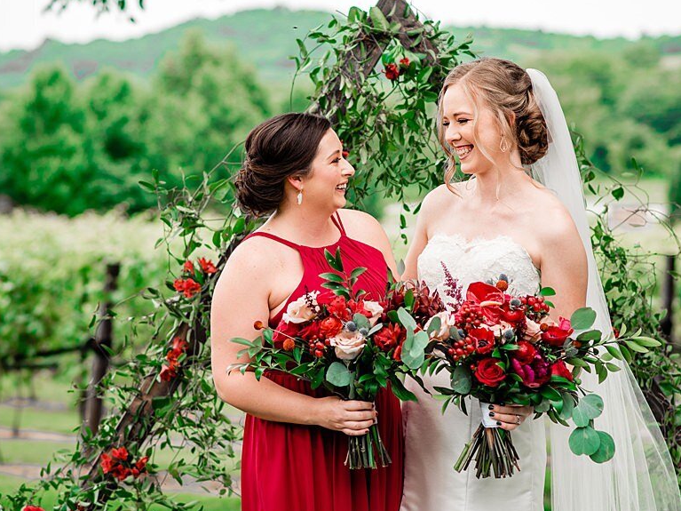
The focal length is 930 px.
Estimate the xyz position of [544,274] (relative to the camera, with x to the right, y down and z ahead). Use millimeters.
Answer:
(699, 64, 3191)

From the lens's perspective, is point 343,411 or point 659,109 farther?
point 659,109

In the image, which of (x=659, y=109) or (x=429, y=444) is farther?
(x=659, y=109)

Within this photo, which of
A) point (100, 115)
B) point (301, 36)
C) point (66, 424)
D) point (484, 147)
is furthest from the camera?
point (100, 115)

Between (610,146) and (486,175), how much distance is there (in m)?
67.0

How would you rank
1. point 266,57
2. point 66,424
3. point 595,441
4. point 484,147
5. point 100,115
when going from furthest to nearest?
point 266,57 → point 100,115 → point 66,424 → point 484,147 → point 595,441

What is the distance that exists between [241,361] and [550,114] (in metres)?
1.44

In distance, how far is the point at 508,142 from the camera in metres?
3.33

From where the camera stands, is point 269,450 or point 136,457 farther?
point 136,457

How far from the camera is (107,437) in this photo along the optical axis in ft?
13.8

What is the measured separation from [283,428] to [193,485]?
4.96 meters

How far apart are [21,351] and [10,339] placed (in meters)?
0.25

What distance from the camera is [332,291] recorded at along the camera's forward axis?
288 cm

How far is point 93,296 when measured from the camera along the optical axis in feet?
29.3

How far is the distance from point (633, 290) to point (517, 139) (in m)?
1.17

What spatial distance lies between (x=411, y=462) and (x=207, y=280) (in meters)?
1.30

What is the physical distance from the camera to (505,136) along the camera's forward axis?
3308mm

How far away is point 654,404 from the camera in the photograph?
13.1 feet

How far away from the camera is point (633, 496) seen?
3.52m

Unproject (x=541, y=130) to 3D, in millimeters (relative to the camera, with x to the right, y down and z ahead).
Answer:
(730, -456, 3376)

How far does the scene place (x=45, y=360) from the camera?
1061 cm

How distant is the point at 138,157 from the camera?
58.4 m

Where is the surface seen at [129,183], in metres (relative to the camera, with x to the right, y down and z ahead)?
(-12.51, -4.27, 55.51)
